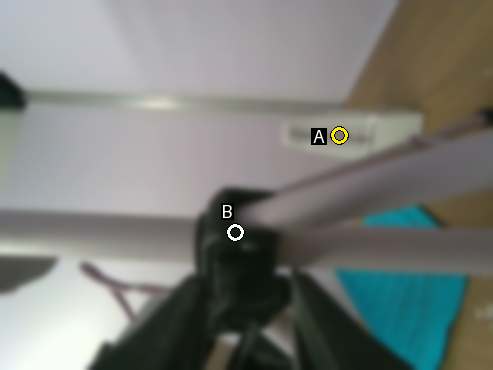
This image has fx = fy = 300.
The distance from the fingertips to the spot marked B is 1.9 cm.
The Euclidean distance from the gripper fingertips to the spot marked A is 41.0 cm.
